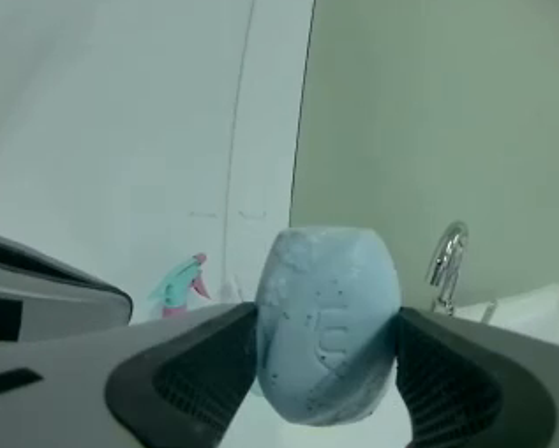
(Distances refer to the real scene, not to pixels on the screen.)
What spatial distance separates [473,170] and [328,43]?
0.52 meters

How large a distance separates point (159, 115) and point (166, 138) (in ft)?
0.11

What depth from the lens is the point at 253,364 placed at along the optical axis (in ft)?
0.32

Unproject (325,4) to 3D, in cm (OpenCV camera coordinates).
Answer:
(8.3, -48.6, 46.6)

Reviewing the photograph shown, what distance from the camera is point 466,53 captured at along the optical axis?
52.0 cm

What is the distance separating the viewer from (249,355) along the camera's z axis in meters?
0.10

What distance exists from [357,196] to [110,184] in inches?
18.96

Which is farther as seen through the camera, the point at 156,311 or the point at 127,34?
the point at 156,311

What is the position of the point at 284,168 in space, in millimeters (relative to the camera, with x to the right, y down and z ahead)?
(6, -81, 385)

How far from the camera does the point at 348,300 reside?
86 mm

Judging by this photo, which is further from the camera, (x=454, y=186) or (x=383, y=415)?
(x=454, y=186)

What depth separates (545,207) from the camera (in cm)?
67.6

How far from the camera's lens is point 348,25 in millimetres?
486

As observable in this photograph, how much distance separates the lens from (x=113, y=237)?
1.273ft

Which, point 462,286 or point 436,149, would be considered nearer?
point 436,149

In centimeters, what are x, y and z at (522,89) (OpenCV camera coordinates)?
(76.4, -41.3, 55.5)

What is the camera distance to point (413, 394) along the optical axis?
78mm

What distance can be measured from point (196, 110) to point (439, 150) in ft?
1.90

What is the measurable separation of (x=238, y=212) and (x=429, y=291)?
603mm

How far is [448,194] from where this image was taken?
617 mm

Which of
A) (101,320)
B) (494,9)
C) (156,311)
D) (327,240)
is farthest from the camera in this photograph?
(494,9)

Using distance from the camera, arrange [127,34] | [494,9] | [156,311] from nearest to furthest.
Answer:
[127,34] → [156,311] → [494,9]

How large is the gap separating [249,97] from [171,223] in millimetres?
213
